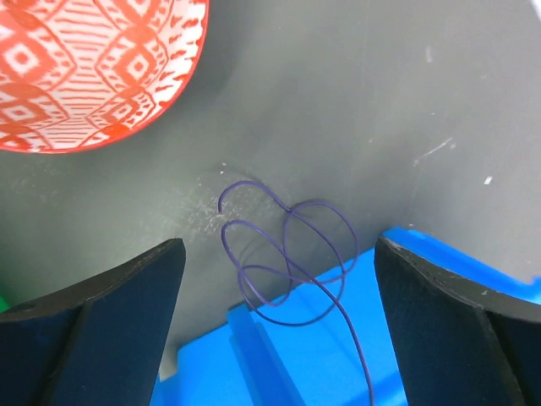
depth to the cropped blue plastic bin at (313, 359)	18.3 cm
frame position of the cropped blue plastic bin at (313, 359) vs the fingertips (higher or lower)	Lower
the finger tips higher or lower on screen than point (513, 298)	Higher
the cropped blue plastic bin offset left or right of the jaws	Right 2.1 cm
